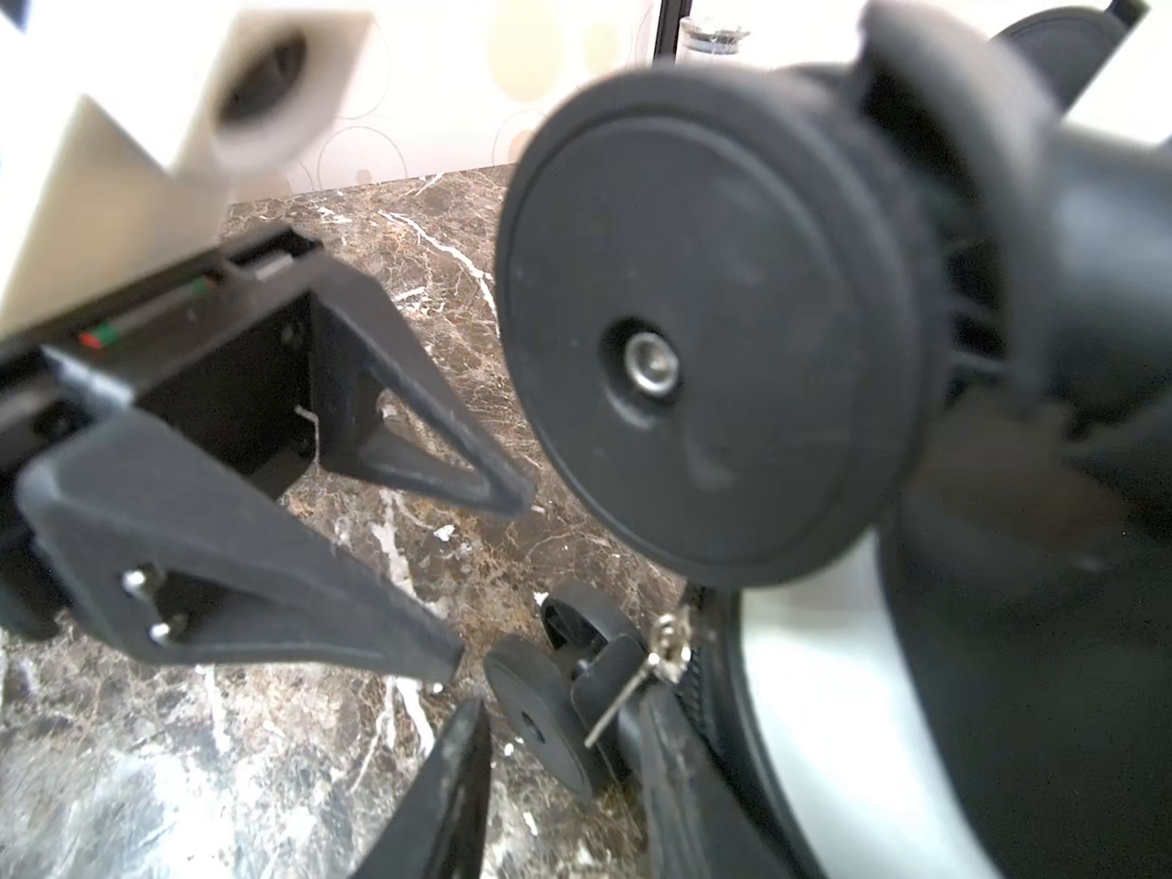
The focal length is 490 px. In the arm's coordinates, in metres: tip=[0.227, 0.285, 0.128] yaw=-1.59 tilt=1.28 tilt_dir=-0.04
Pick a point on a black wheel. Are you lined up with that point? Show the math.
Black wheel: pixel (570, 767)
Where the gripper would land, going straight down: (541, 844)
Offset right in the picture: about 0.007 m
Offset up in the picture: about 0.013 m
Picture right, in the arm's axes = (cos(yaw), sin(yaw)) = (cos(-1.59), sin(-1.59)) = (-0.019, -1.000)
Picture up, in the arm's axes = (-sin(yaw), cos(yaw)) = (1.000, -0.019)
Move = offset right * picture right + offset up * picture up = 0.007 * (-0.019, -1.000) + 0.013 * (1.000, -0.019) = (0.013, -0.007) m
New position = tip + move = (0.227, 0.285) + (0.013, -0.007) = (0.240, 0.278) m
Distance to move = sqrt(0.013^2 + (-0.007)^2) = 0.015 m
Lined up (within 0.02 m)? 0.015 < 0.02, so yes
